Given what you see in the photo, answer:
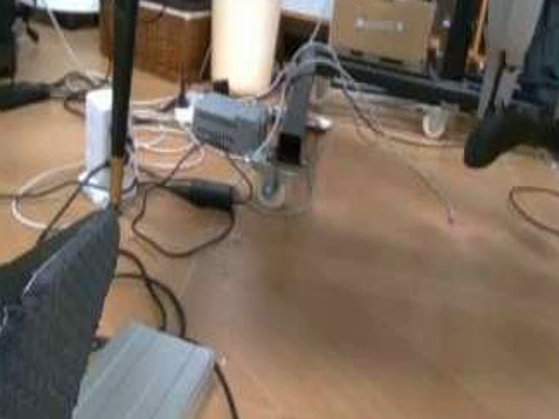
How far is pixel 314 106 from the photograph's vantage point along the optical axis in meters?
1.944

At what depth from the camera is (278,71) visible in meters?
2.074

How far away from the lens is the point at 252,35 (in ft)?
5.993

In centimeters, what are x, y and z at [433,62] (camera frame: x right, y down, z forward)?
(57.6, -40.6, 206.2)

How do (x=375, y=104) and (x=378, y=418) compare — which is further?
(x=375, y=104)

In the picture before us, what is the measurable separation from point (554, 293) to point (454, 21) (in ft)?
2.894

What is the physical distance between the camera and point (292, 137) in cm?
117.9

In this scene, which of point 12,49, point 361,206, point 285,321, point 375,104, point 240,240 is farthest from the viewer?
point 375,104

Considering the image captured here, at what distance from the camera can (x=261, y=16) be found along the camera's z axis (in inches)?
71.57

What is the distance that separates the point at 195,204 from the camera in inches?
48.22

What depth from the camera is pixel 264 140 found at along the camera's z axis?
59.49 inches

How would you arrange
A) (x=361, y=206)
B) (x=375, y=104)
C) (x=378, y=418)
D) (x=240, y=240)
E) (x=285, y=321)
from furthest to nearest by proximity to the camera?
(x=375, y=104) → (x=361, y=206) → (x=240, y=240) → (x=285, y=321) → (x=378, y=418)

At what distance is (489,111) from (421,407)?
548 mm

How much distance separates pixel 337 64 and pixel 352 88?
27.5 centimetres

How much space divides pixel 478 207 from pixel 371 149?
364 millimetres

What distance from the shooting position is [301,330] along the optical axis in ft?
3.009

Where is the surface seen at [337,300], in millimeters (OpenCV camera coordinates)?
(106, 124, 1003)

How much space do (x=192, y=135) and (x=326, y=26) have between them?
37.31 inches

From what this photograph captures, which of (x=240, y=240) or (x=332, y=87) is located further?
(x=332, y=87)

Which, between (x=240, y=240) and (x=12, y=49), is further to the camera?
(x=12, y=49)

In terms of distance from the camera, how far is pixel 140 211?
45.56 inches

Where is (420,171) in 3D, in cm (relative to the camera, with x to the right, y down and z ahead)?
(40.8, -8.1, 160.0)

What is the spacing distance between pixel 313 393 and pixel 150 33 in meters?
1.379
